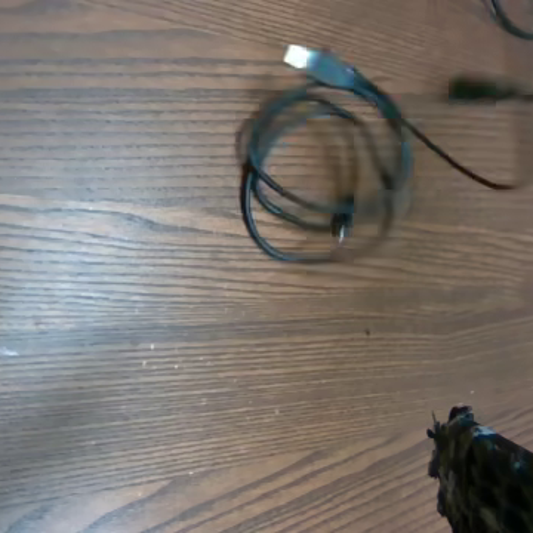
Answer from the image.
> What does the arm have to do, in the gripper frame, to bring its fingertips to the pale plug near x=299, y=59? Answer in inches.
Measured from the fingertips in the end effector's frame, the pale plug near x=299, y=59 lies 2.5 inches to the right, 2.1 inches up and 12.2 inches forward.
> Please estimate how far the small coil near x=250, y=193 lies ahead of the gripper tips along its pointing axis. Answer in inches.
9.4 inches more.
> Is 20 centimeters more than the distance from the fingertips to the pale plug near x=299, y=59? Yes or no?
No.
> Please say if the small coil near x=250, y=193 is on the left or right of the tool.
I'd say right.
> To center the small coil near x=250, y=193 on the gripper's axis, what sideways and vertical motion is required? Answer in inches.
The gripper should go 1.0 inches to the right and 1.0 inches down.
